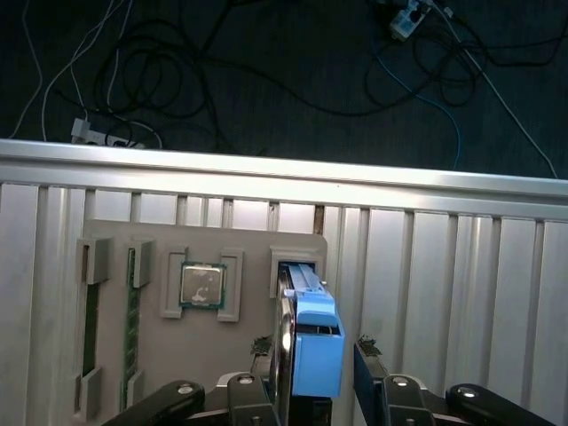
Of the two, the disk seen at (317, 342) and the holder seen at (177, 355), the farther is the holder.
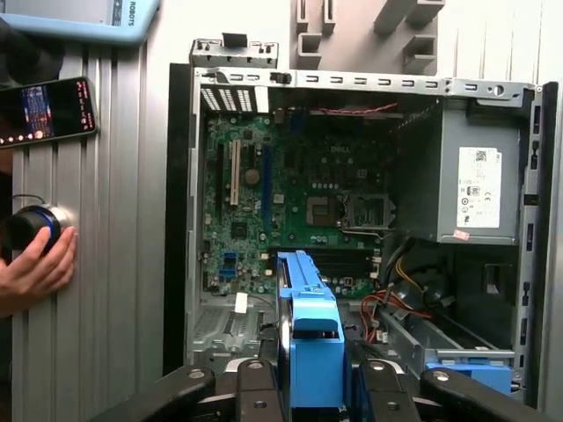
Of the two, the point at (548, 62) and the blue carrier seen at (312, 326), the farther is the point at (548, 62).
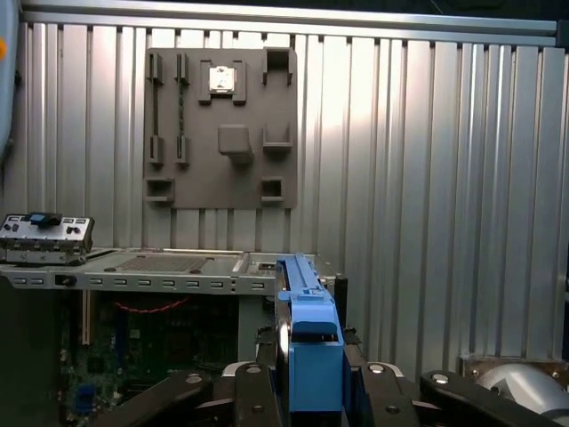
Of the two, the point at (275, 210) and the disk seen at (307, 342), the farther is the point at (275, 210).
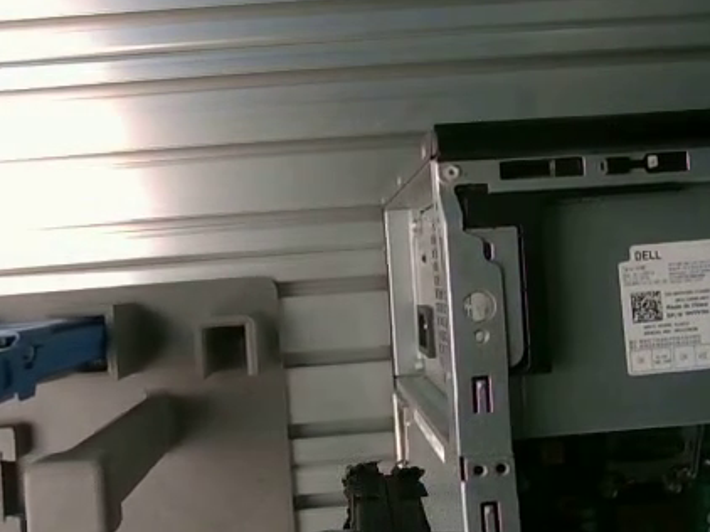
Of the two, the power supply seen at (589, 371) and the tabletop seen at (137, 49), the farther is the tabletop.
